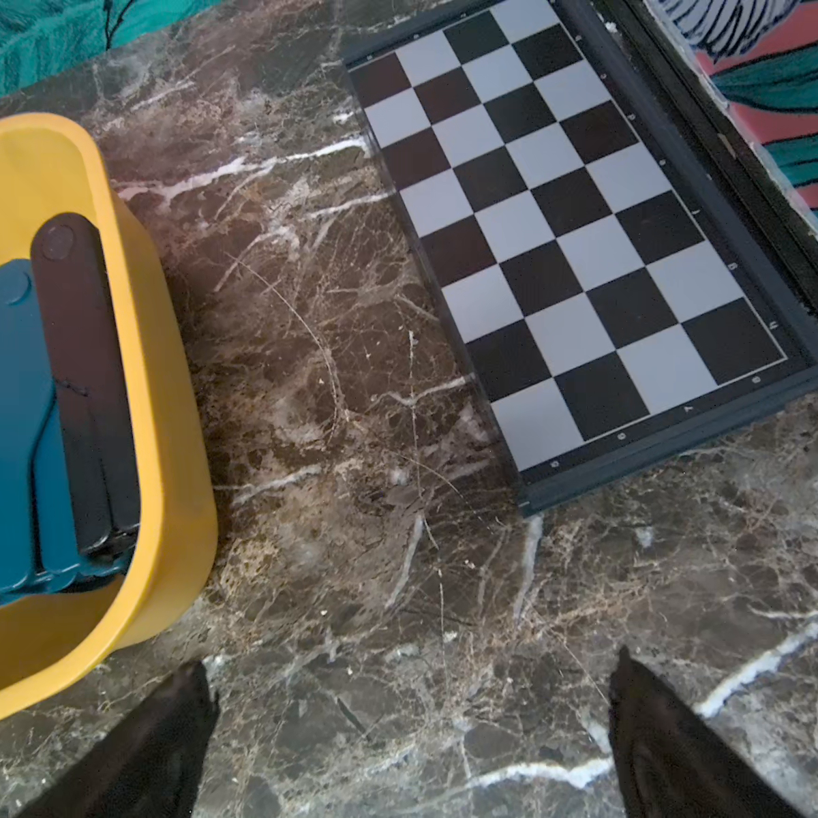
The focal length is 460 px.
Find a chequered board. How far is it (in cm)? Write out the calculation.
Pixel: (613, 330)
Endpoints: (435, 280), (667, 176)
Size in pixels = √((667 − 435)² + (280 − 176)²) = 254 px
Real size ≈ 11.3 cm
Distance = focal length × real size ÷ size in pixels = 460 × 11.3 ÷ 254 = 20.5 cm
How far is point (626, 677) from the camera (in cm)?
8.8
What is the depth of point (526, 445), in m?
0.18
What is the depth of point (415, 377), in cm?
23.7
